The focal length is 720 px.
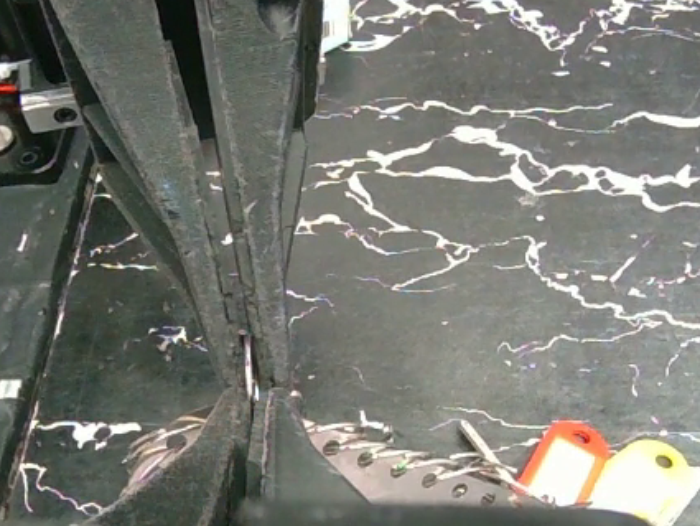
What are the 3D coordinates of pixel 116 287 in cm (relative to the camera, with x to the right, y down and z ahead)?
(-10.3, 1.1, 30.7)

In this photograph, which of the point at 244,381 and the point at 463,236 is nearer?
the point at 244,381

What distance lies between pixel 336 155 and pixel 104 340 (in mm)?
141

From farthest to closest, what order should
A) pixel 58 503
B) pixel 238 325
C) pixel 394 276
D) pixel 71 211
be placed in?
pixel 71 211, pixel 394 276, pixel 58 503, pixel 238 325

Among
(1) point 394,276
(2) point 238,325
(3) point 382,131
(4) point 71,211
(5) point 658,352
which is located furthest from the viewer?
(3) point 382,131

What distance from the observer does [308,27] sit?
173 millimetres

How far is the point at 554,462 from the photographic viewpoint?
24.4 centimetres

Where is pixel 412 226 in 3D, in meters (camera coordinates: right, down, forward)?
(0.027, -0.015, 0.323)

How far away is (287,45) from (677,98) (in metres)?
0.29

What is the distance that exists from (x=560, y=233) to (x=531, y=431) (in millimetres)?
95

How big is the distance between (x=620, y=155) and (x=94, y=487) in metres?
0.27

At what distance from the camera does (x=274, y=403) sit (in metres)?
0.13

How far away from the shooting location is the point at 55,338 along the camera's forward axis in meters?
0.29

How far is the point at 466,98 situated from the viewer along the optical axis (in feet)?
1.22

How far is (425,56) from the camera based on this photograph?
39.4cm

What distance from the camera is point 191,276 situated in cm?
14.1

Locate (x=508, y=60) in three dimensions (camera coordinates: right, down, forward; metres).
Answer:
(0.081, -0.105, 0.388)

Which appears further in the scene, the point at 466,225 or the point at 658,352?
the point at 466,225

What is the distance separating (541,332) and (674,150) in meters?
0.12

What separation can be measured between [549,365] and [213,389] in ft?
0.43

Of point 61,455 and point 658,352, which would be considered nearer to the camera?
point 61,455

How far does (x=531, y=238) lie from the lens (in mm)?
316

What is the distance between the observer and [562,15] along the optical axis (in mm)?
409
